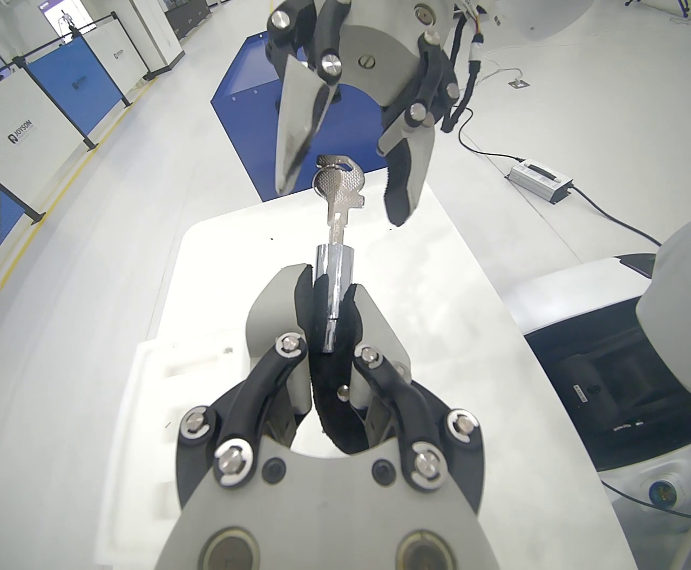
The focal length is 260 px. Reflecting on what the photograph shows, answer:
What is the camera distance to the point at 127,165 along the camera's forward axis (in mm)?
2529

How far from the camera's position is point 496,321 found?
0.362 meters

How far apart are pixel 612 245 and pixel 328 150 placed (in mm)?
1253

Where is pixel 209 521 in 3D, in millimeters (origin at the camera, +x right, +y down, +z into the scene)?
(-25, 47, 50)

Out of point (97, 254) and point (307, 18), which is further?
point (97, 254)

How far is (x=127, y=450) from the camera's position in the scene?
0.337 m

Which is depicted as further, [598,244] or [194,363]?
[598,244]

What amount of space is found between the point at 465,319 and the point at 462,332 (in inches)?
0.89

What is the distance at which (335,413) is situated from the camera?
4.18 inches

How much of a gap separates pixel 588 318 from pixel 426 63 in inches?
29.14

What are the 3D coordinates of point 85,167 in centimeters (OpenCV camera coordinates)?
(-293.6, -146.4, 286.6)

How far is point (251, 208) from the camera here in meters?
0.643

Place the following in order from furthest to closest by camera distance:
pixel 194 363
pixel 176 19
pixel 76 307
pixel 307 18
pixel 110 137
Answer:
1. pixel 176 19
2. pixel 110 137
3. pixel 76 307
4. pixel 194 363
5. pixel 307 18

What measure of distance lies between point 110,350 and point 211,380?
51.99 inches

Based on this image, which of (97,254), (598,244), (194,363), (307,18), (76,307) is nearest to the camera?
(307,18)

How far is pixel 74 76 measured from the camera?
2.917 meters

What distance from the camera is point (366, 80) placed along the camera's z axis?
0.437 ft

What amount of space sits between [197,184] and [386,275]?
2.054 meters

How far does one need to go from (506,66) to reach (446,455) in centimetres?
311.5

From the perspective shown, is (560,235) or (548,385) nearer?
(548,385)

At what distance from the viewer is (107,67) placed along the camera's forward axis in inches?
138.56

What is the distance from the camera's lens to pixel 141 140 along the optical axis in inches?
111.85

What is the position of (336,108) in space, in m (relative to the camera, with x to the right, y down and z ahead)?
(0.012, -0.394, 0.550)
